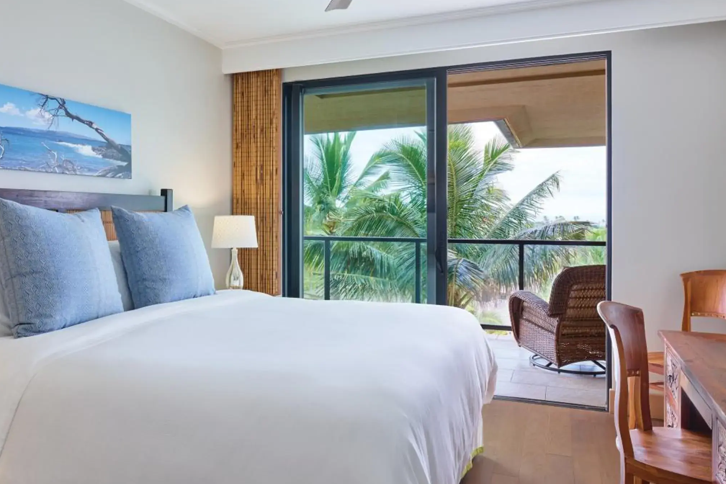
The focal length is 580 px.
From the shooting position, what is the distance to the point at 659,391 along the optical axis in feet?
11.2

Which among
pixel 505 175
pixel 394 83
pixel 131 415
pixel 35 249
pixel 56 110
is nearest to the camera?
pixel 131 415

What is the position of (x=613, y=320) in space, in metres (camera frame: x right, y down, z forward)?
(0.90, 0.28, 2.17)

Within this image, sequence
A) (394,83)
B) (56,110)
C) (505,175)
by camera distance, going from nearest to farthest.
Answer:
(56,110) < (394,83) < (505,175)

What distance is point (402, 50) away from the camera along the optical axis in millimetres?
4062

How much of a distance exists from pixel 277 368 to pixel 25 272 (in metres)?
1.11

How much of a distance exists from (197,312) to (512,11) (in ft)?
9.01

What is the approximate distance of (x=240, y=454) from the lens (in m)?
1.50

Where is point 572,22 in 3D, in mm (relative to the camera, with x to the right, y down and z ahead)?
(1304, -1378, 3684)

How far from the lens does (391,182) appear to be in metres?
4.44

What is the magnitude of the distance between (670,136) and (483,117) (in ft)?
9.05

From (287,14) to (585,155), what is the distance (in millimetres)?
3674

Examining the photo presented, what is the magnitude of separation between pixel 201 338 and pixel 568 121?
532 cm

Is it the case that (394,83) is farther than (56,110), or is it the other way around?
(394,83)

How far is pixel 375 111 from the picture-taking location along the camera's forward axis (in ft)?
14.6

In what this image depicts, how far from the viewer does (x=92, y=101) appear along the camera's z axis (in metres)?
3.20

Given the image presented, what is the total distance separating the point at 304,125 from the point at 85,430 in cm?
339

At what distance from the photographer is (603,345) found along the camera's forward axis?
4579 millimetres

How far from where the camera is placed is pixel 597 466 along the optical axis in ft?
10.0

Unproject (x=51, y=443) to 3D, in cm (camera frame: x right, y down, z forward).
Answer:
(-92, 60, 167)

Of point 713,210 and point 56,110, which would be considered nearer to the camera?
point 56,110

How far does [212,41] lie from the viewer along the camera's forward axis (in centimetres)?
435
